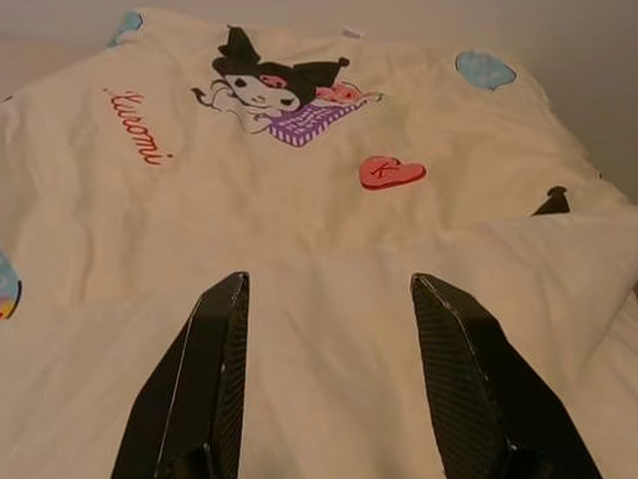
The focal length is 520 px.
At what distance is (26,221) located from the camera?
0.374m

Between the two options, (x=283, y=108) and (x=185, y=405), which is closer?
(x=185, y=405)

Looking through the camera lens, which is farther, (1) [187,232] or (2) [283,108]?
(2) [283,108]

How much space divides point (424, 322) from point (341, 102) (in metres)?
0.565

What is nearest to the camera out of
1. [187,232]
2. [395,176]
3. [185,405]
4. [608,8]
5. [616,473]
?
[185,405]

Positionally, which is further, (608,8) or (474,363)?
(608,8)

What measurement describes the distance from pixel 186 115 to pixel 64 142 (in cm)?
14.4

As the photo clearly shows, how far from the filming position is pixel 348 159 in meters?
0.536

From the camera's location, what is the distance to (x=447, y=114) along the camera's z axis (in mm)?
638

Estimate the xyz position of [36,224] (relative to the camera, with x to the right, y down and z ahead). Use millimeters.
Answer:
(-210, -11, 376)

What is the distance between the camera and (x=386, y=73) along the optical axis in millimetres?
718

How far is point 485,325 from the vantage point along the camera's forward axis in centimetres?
8.9

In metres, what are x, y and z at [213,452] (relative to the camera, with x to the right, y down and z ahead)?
(-0.014, 0.029, 0.070)

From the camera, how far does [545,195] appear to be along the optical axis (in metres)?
0.490

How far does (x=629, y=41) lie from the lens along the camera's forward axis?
821mm

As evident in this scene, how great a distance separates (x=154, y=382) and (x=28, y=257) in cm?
32.5

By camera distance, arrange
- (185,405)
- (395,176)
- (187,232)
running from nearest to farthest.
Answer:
1. (185,405)
2. (187,232)
3. (395,176)

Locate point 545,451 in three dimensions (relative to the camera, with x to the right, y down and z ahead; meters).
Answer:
(0.029, 0.027, 0.070)

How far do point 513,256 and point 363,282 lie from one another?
9.8 centimetres

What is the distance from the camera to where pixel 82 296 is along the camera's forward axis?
336mm

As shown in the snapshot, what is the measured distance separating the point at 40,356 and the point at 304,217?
9.22 inches

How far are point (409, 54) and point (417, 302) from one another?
0.720m

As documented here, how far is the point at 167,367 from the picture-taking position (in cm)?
7.9
